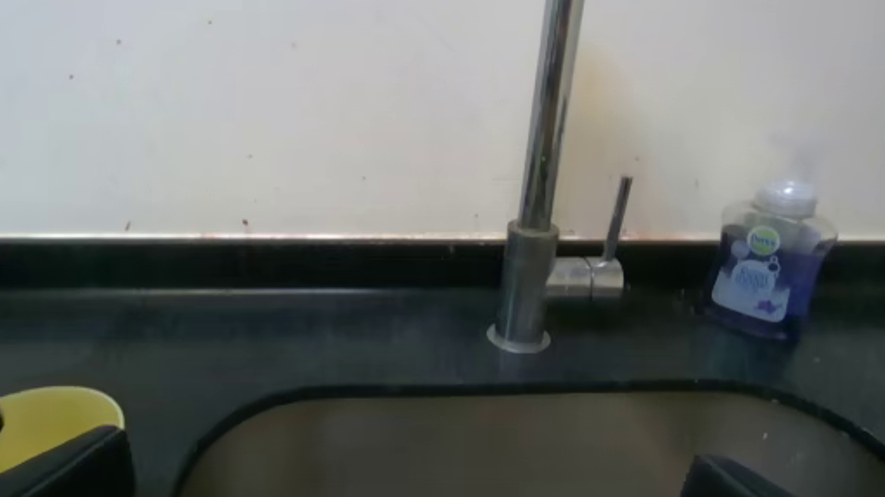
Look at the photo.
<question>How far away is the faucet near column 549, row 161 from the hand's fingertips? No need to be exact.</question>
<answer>0.27 m</answer>
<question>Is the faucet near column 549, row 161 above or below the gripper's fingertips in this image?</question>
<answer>above</answer>
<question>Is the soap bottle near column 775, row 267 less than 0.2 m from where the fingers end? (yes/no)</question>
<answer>no</answer>
